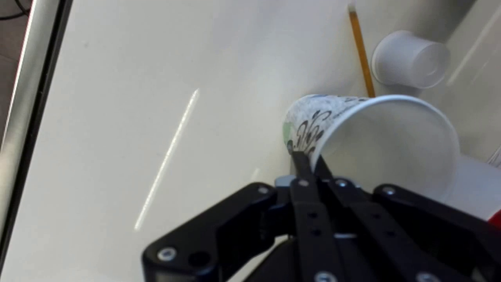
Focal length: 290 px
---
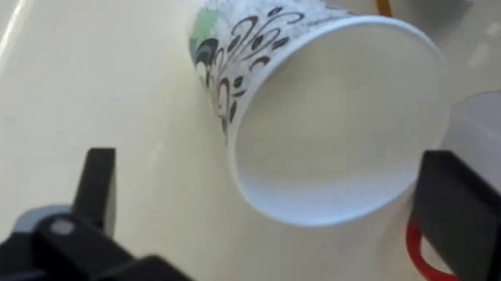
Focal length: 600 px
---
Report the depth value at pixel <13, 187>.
32.3 cm
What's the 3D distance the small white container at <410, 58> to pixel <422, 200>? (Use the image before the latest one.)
15.1 cm
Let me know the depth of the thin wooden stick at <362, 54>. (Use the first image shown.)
26.2 cm
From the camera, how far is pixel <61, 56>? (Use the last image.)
29.5 cm
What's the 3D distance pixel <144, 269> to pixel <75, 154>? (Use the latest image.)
24.3 cm
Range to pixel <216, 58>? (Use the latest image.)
26.1 cm
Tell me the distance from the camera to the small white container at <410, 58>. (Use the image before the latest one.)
22.3 cm
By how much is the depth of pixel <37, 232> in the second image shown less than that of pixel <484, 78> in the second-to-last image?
18.5 cm
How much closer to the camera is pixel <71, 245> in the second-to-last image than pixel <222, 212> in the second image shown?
8.2 cm
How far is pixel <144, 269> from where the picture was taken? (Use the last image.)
9.6 cm
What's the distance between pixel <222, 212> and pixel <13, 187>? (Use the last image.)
12.7 cm
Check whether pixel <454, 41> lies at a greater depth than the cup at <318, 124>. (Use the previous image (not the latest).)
yes
